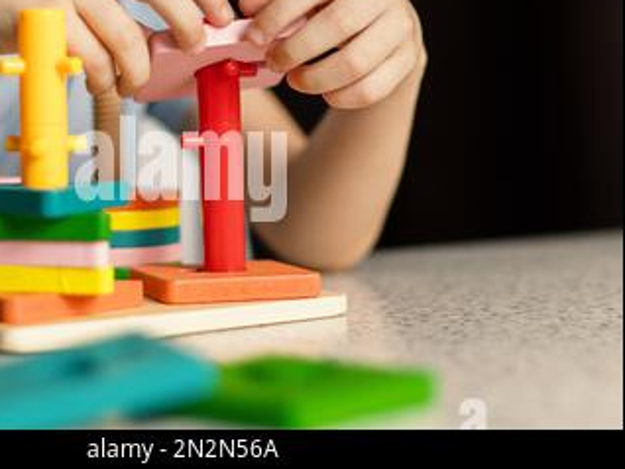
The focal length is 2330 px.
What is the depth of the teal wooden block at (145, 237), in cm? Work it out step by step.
Edge pixels: (110, 240), (179, 235)
True span ≈ 2.4 cm
Apparent span = sqrt((179 - 110)^2 + (240 - 235)^2) = 69 px
Depth = focal length * true span / apparent span = 2330 * 2.4 / 69 = 81.0 cm
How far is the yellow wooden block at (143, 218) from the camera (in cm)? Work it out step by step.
Edge pixels: (109, 220), (179, 219)
True span ≈ 2.4 cm
Apparent span = sqrt((179 - 109)^2 + (220 - 219)^2) = 70 px
Depth = focal length * true span / apparent span = 2330 * 2.4 / 70 = 79.9 cm
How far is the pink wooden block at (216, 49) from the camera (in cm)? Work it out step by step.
Edge pixels: (136, 95), (282, 77)
True span ≈ 4.9 cm
Apparent span = sqrt((282 - 136)^2 + (95 - 77)^2) = 147 px
Depth = focal length * true span / apparent span = 2330 * 4.9 / 147 = 77.7 cm
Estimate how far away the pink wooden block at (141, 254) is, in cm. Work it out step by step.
Edge pixels: (111, 258), (181, 253)
True span ≈ 2.4 cm
Apparent span = sqrt((181 - 111)^2 + (258 - 253)^2) = 70 px
Depth = focal length * true span / apparent span = 2330 * 2.4 / 70 = 79.9 cm
